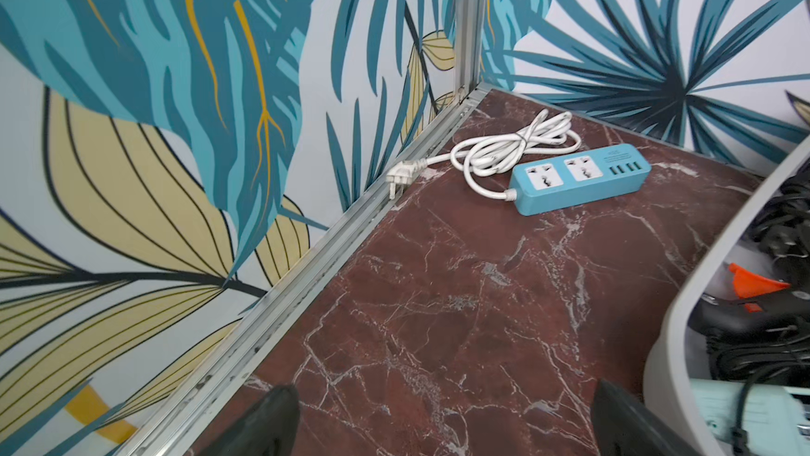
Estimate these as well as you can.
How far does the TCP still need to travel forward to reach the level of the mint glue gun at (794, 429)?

57 millimeters.

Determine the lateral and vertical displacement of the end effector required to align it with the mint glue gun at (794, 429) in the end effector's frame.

Right 222 millimeters, then down 111 millimeters.

